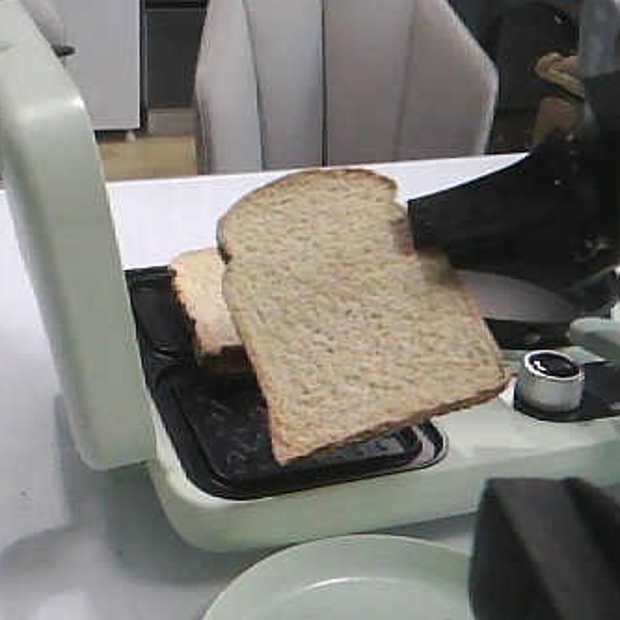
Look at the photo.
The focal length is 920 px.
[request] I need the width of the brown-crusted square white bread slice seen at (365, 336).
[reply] approximately 0.096 m
